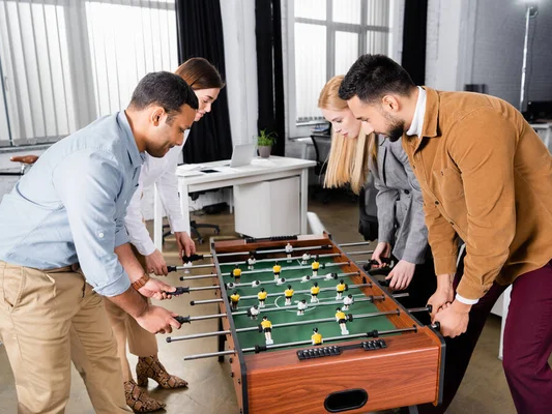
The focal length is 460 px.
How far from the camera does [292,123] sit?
6.28 metres

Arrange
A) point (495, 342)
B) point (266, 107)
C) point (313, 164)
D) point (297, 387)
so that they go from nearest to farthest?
point (297, 387), point (495, 342), point (313, 164), point (266, 107)

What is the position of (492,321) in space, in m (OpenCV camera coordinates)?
(1.30, 0.69, 2.77)

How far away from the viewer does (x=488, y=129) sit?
3.79 feet

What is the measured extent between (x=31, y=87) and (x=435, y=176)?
4.23 m

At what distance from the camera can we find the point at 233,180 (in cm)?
398

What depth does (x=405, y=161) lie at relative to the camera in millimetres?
1988

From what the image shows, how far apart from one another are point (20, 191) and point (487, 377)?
84.3 inches

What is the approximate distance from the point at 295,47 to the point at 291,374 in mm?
5663

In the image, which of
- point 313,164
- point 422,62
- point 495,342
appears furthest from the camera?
point 422,62

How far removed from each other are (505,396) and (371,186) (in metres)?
1.46

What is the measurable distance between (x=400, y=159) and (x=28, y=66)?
3.83m

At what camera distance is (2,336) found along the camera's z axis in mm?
1352

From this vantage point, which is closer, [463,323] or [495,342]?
[463,323]

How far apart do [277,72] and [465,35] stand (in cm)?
293

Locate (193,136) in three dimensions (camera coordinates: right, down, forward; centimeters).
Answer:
(-96, -82, 535)

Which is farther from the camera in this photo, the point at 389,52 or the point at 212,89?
the point at 389,52

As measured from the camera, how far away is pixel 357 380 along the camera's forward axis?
1167 millimetres

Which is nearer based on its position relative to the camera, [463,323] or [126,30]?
[463,323]

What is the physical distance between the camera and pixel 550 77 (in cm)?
870

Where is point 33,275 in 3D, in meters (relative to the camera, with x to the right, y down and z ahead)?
(-0.69, 0.20, 1.31)

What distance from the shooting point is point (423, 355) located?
119 cm

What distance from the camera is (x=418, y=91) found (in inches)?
50.9
